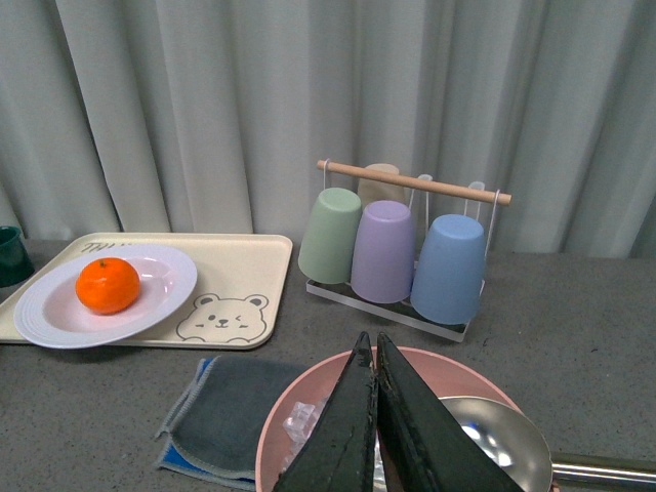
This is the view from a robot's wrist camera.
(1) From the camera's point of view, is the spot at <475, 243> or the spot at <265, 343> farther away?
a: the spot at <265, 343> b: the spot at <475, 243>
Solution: a
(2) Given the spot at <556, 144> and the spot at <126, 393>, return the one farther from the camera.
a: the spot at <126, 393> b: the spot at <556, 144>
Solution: b
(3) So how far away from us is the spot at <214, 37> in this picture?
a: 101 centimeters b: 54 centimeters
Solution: b
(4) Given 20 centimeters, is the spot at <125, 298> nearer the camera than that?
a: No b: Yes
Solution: a
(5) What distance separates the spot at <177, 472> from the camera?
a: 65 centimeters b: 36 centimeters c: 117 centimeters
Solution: b
